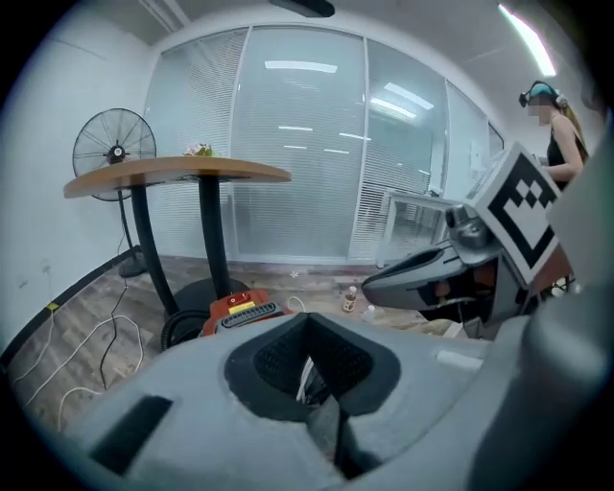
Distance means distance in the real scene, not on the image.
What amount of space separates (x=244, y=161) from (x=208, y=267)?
1220 mm

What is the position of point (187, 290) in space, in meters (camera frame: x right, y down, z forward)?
(-0.857, 0.343, 0.839)

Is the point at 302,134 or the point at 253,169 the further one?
the point at 302,134

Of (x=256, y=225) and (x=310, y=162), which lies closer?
(x=310, y=162)

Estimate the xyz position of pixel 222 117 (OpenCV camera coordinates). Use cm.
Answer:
(-69.3, -102.2, 85.9)

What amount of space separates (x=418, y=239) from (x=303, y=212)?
1318 millimetres

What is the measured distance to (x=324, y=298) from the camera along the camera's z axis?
969 millimetres

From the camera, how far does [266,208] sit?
119.7 centimetres

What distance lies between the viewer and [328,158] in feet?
3.541

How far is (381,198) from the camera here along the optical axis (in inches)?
48.38

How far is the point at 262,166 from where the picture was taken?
0.337 m

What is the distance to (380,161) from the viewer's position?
1105mm

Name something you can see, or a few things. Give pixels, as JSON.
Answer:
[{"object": "round table", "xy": [181, 172]}]

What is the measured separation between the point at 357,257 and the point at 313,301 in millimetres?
734

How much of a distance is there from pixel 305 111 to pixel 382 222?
1190 mm

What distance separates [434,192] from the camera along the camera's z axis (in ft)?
3.504

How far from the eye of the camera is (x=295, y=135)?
38.92 inches
